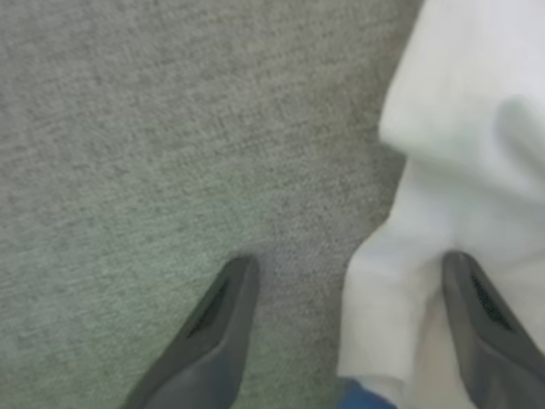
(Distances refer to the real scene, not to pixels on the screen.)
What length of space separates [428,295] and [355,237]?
19 millimetres

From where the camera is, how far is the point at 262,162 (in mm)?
90

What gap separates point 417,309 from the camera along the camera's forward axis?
9.0 cm

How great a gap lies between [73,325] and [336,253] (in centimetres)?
5.6

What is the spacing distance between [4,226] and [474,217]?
0.092 metres

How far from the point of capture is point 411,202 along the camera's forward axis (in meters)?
0.086

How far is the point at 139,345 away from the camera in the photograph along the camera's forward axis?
10.0cm

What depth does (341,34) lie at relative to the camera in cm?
8.4

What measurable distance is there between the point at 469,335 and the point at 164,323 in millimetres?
59

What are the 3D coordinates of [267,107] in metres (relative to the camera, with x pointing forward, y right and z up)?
(0.088, -0.001, 0.018)

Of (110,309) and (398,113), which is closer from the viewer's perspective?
(398,113)

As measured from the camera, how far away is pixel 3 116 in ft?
0.321

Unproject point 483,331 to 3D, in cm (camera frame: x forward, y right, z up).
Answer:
(7.4, 3.5, -2.1)

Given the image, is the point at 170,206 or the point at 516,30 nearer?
the point at 516,30

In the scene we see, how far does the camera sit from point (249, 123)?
3.52 inches

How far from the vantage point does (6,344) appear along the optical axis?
4.11 inches

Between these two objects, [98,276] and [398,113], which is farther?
[98,276]

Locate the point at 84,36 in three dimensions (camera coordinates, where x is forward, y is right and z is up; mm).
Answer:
(93, -34, 31)

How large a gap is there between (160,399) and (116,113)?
5.3cm

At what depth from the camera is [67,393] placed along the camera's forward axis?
0.104 meters
